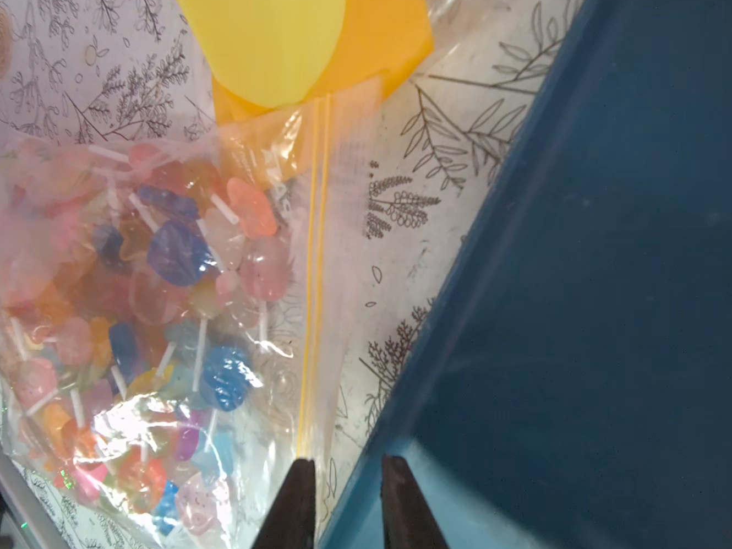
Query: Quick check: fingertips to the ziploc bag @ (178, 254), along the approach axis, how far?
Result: 6.3 cm
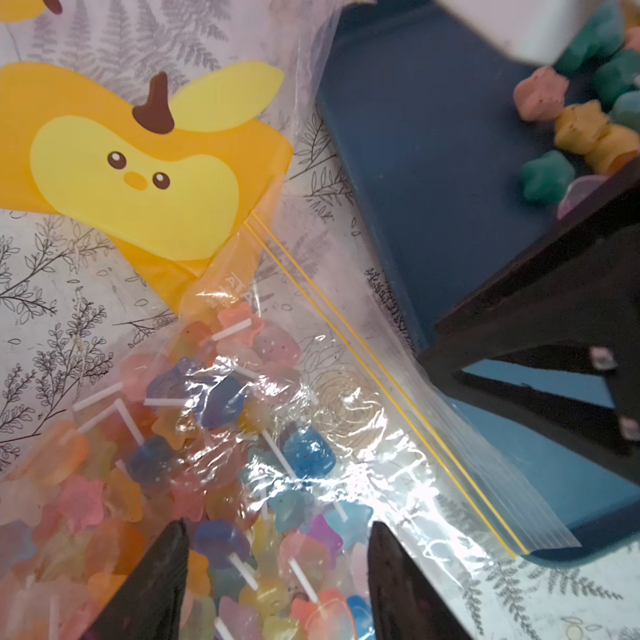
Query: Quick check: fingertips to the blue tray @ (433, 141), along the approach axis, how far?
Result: 14.1 cm
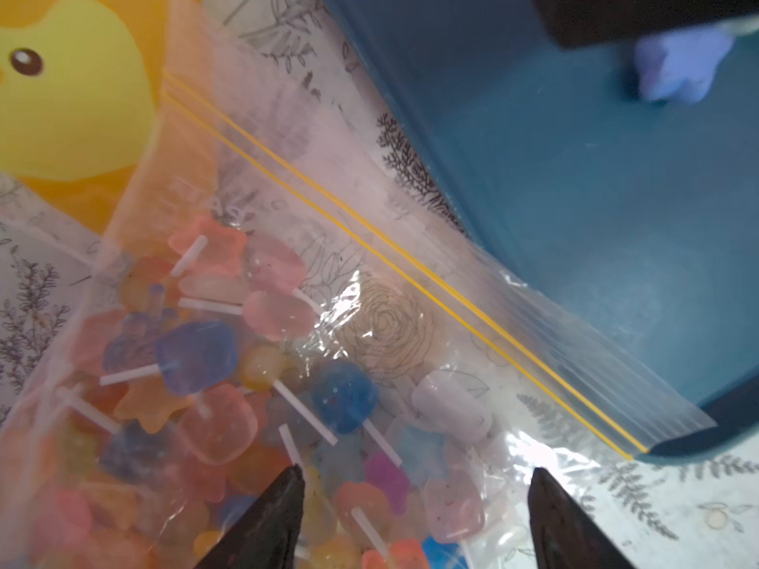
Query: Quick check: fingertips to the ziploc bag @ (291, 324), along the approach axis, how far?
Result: 3.7 cm
